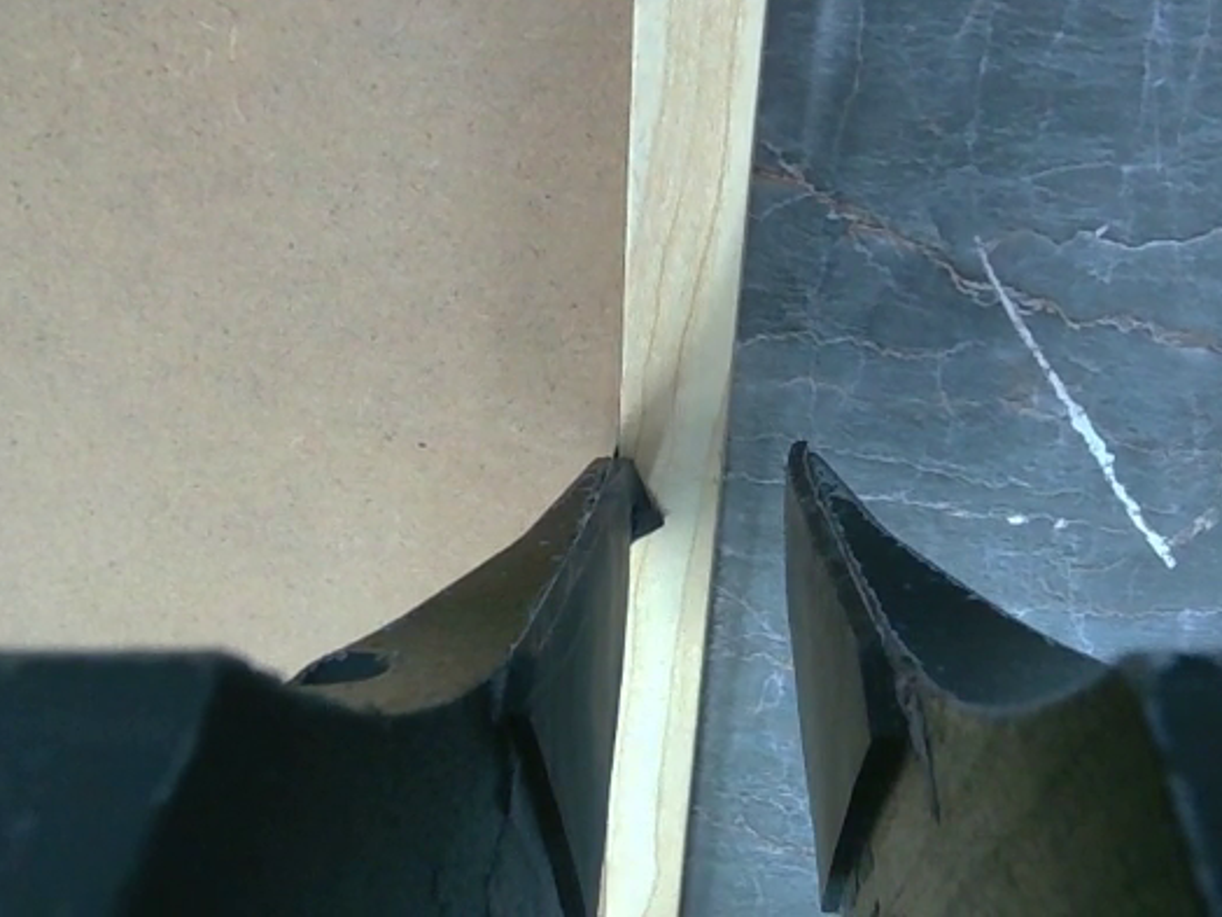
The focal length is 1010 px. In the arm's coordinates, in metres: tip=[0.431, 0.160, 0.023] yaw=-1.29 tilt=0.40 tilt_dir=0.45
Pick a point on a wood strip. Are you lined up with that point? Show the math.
Wood strip: at (691, 194)
Where the gripper would land: (710, 450)
Gap right in the picture ≈ -0.003 m
Gap up in the picture ≈ 0.040 m
Picture right, in the arm's axes = (cos(yaw), sin(yaw)) = (cos(-1.29), sin(-1.29)) = (0.277, -0.961)
Picture up, in the arm's axes = (-sin(yaw), cos(yaw)) = (0.961, 0.277)
Move = gap right · picture right + gap up · picture up = -0.003 · (0.277, -0.961) + 0.040 · (0.961, 0.277) = (0.038, 0.014) m
New position = tip + move = (0.431, 0.160) + (0.038, 0.014) = (0.469, 0.174) m
Distance to move = √(0.038² + 0.014²) = 0.040 m
Lined up (within 0.02 m)? 0.040 ≥ 0.02, so no
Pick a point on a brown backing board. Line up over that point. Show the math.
Brown backing board: at (183, 52)
Where the gripper would land: (710, 450)
Gap right in the picture ≈ -0.071 m
Gap up in the picture ≈ 0.058 m
Picture right, in the arm's axes = (cos(yaw), sin(yaw)) = (cos(-1.29), sin(-1.29)) = (0.277, -0.961)
Picture up, in the arm's axes = (-sin(yaw), cos(yaw)) = (0.961, 0.277)
Move = gap right · picture right + gap up · picture up = -0.071 · (0.277, -0.961) + 0.058 · (0.961, 0.277) = (0.036, 0.084) m
New position = tip + move = (0.431, 0.160) + (0.036, 0.084) = (0.467, 0.244) m
Distance to move = √(0.036² + 0.084²) = 0.091 m
Already lined up (within 0.02 m)? 0.091 ≥ 0.02, so no
